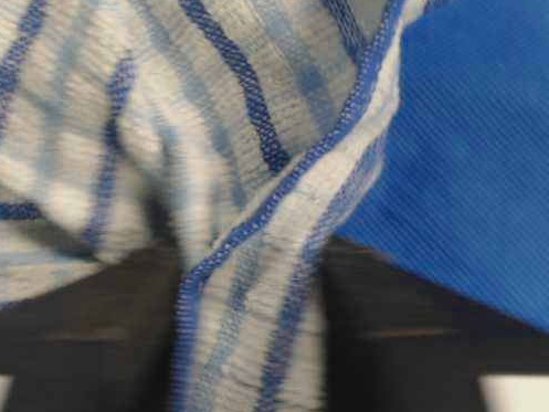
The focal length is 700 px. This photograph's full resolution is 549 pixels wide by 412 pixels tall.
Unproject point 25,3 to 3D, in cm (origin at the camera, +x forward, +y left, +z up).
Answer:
(15.5, 5.5, 4.5)

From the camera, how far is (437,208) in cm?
14.9

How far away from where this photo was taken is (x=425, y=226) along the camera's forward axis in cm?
14.8

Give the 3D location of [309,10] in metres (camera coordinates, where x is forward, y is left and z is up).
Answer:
(0.158, -0.008, 0.044)

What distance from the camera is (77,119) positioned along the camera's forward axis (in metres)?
0.156

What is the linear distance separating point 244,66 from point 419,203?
0.049 meters

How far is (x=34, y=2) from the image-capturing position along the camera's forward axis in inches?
6.12

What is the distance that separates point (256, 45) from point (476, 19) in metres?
0.048

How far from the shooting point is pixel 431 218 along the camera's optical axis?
0.487 feet

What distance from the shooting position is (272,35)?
0.158 metres

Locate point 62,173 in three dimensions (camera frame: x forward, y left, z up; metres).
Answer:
(0.156, 0.047, 0.007)

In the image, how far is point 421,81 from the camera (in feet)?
0.501

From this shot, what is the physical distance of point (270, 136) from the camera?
0.159 meters

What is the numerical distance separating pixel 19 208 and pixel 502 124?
0.109 meters

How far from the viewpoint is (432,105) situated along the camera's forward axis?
6.00 inches

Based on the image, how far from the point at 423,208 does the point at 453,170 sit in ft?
0.034

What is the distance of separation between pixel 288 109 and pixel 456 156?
3.8 centimetres

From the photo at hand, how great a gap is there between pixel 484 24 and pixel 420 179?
3.8cm
